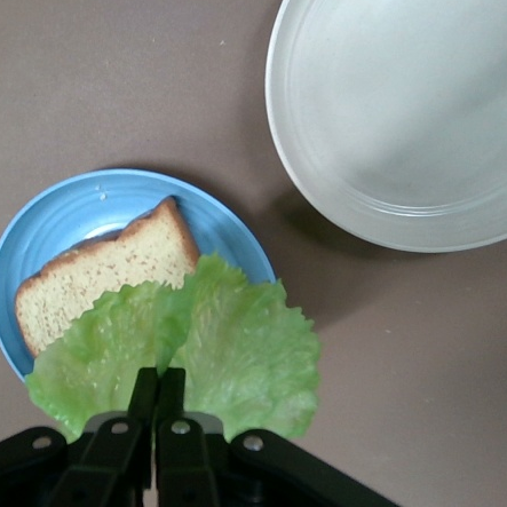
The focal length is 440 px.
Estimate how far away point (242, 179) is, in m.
0.29
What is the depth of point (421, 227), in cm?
27.0
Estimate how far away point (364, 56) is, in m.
0.25
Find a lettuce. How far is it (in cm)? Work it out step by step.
Pixel: (247, 349)
Endpoints: (48, 347), (318, 347)
Size in the image = 318 - 48 = 270 px
Physical size ≈ 10.3 cm
Depth = focal length * physical size / size in the image = 440 * 10.3 / 270 = 16.8 cm
